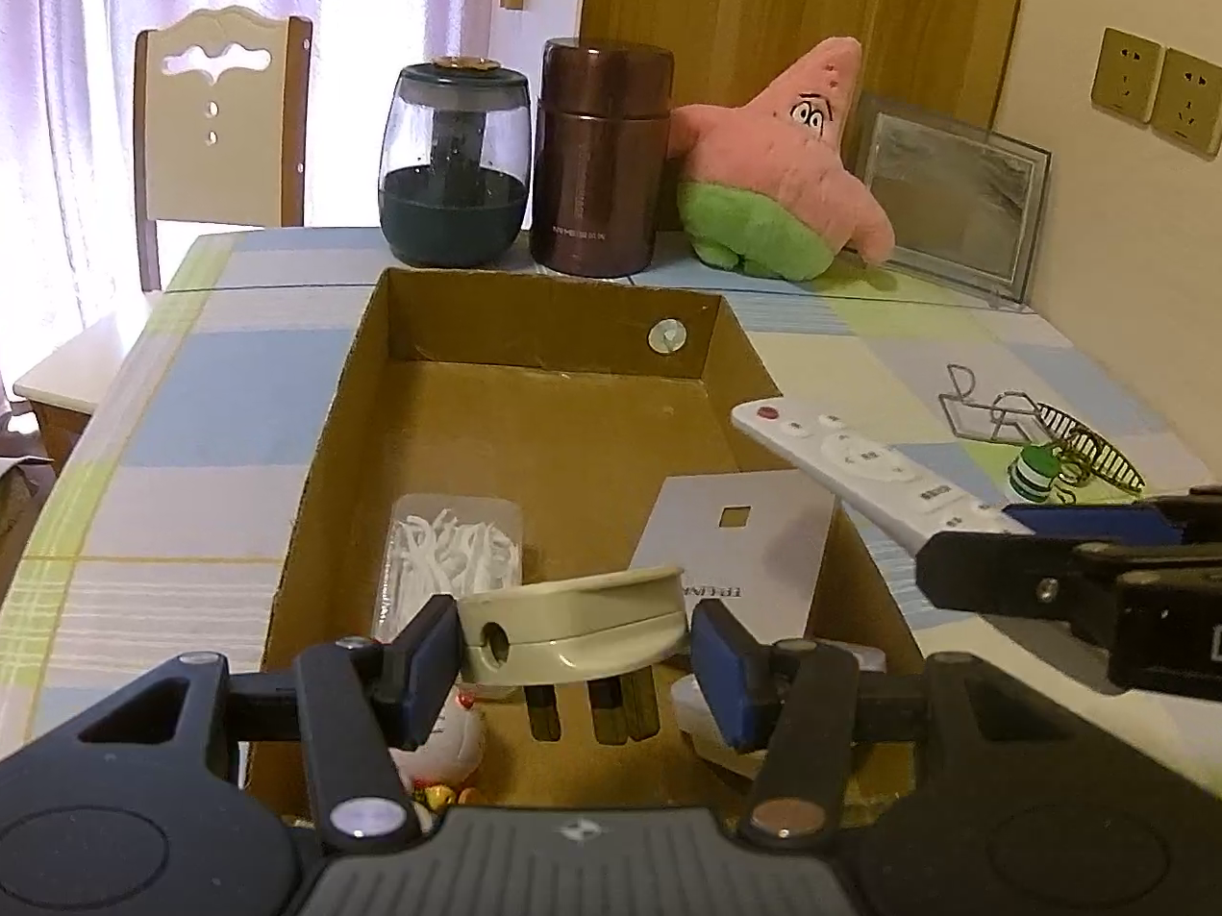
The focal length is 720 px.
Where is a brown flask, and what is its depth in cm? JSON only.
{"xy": [601, 119], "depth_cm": 52.8}
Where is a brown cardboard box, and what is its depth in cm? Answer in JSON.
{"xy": [527, 388], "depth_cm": 43.8}
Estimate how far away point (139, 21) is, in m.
1.047
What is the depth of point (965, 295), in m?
0.673
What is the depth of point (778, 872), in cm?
5.2
